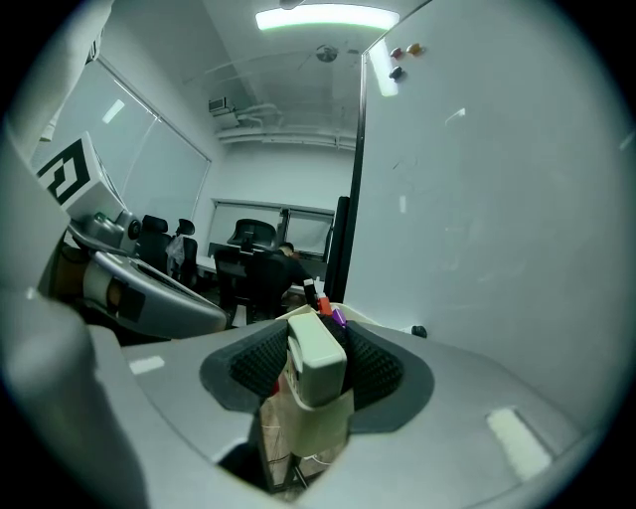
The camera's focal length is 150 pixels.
Q1. Let me know the depth of the spot at pixel [427, 214]. Measure in centimeters.
A1. The depth is 11.9 centimetres.

Q2. How far into the scene is the pale rectangular block eraser at pixel [315, 360], counting from the camera (centimeters)?
A2. The camera is 6.9 centimetres from the pale rectangular block eraser at pixel [315, 360].

Q3. Pick the farther one: the spot at pixel [262, 209] or the spot at pixel [311, 268].
A3. The spot at pixel [262, 209] is more distant.

Q4. Can you see whether the spot at pixel [372, 149] or the spot at pixel [289, 220] is farther from the camera?
A4. It's the spot at pixel [289, 220].

Q5. Depth reading at the spot at pixel [350, 292] (centimeters)?
A5. Depth: 20.0 centimetres.

Q6. What's the z-distance of the spot at pixel [358, 264] from the camera (centimeters)?
A6. The depth is 19.6 centimetres.

